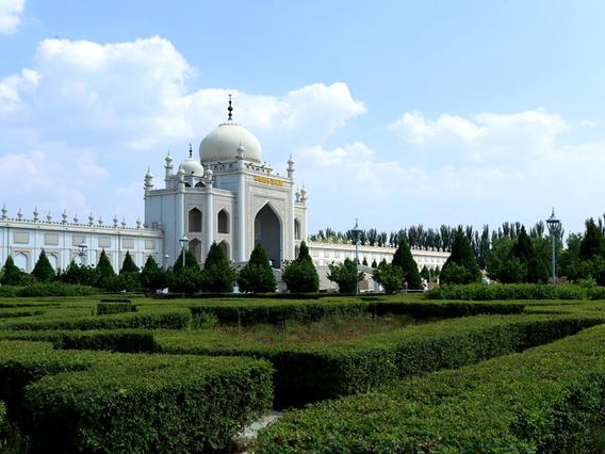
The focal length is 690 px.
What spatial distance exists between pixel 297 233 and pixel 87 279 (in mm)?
28487

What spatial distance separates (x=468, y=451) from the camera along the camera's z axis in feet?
11.4

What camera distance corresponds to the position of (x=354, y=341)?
324 inches

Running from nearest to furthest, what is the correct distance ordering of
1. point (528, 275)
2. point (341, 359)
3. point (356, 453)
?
point (356, 453) → point (341, 359) → point (528, 275)

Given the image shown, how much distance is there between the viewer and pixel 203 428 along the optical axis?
565cm

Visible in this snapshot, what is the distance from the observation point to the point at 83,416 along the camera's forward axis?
4.88 meters

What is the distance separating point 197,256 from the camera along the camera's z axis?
175ft

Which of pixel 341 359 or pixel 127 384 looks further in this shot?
pixel 341 359

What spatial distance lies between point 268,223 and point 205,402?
54.0 meters

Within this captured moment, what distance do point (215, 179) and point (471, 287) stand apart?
127ft

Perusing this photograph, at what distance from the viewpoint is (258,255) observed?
116ft

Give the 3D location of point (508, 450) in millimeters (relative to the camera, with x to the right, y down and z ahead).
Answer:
(1049, 1136, 3541)

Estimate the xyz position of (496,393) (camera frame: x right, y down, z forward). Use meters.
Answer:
(1.27, 1.09, 4.55)

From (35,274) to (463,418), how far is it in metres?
37.4

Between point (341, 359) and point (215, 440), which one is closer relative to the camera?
point (215, 440)

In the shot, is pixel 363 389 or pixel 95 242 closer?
pixel 363 389

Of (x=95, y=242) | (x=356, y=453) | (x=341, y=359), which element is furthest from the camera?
(x=95, y=242)

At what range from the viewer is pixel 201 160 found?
57.7m

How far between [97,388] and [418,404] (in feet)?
7.78

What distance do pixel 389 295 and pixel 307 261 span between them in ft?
25.8

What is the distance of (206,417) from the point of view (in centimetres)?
565

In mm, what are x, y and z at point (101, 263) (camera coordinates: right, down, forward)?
(-11874, 2174, 40644)

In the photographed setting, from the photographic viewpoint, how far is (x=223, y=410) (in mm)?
5824
